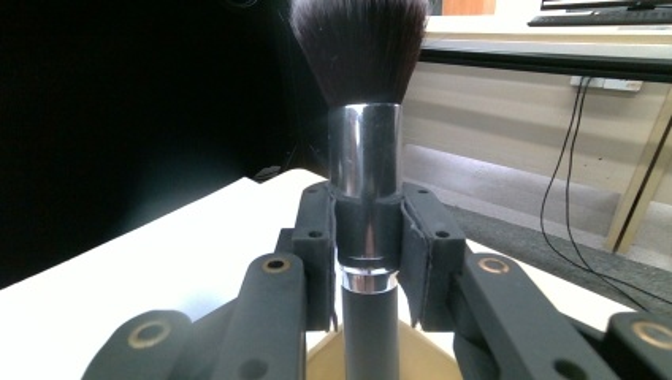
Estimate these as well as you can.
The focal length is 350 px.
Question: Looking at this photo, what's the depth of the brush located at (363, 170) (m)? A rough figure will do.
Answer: 0.09 m

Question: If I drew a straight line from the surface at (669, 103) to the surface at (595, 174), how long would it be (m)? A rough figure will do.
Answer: 0.28 m

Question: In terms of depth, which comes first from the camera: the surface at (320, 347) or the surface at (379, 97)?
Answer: The surface at (379, 97)

